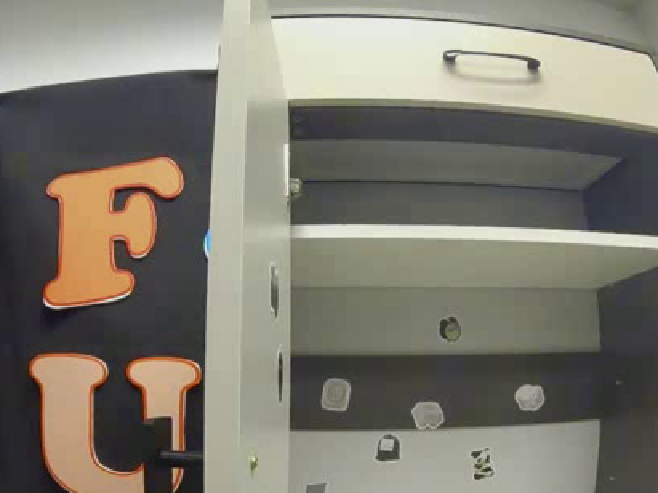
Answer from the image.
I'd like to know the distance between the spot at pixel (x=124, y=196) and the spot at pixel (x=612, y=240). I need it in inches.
~29.4 in

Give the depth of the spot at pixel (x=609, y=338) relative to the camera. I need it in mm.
Close to 682 mm.

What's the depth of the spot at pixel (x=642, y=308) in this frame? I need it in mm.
Looks like 609 mm.

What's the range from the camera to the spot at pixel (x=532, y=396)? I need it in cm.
Estimated at 67.1 cm.

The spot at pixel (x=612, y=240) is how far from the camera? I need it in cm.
Approximately 50.4 cm.

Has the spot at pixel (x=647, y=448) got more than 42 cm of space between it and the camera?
Yep

